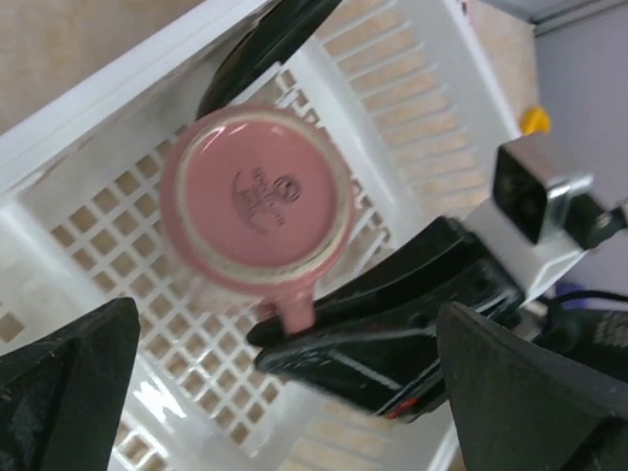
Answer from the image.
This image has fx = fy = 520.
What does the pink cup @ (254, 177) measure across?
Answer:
8.4 centimeters
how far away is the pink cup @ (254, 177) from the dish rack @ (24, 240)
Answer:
10.7 centimeters
